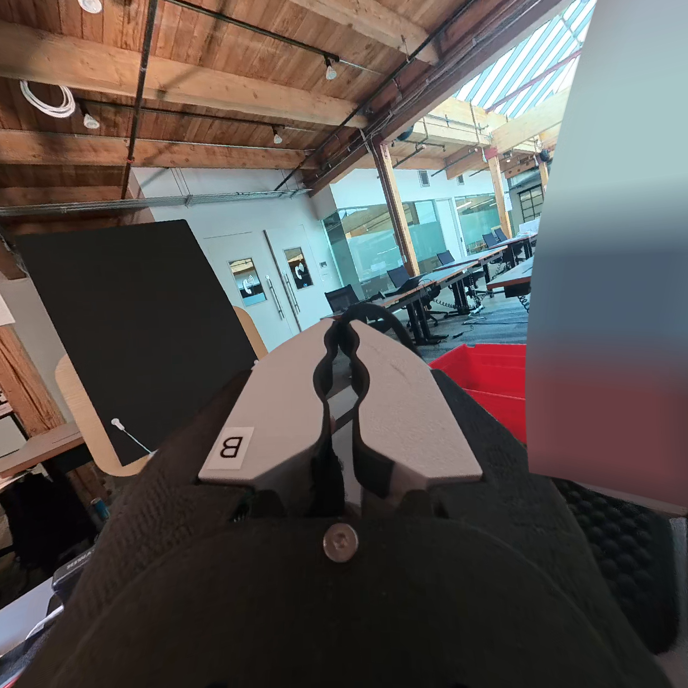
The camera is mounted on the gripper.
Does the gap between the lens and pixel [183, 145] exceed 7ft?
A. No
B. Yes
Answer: B
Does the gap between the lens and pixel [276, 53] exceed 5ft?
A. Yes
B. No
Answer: A
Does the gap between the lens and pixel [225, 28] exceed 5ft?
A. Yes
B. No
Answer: A
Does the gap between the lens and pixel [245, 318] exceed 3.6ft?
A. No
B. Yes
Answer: A
